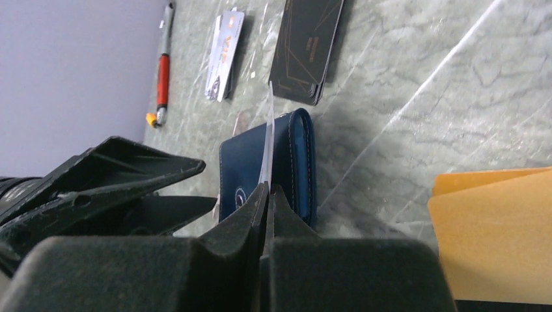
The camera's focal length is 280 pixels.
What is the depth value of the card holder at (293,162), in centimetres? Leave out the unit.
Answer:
15.6
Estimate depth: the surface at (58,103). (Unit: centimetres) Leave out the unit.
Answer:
62.9
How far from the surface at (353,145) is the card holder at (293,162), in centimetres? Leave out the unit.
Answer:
3.3
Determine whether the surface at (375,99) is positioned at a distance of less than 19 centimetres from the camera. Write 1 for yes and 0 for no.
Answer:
1
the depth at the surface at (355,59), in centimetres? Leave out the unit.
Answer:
15.3
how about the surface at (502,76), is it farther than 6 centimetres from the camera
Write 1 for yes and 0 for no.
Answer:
1
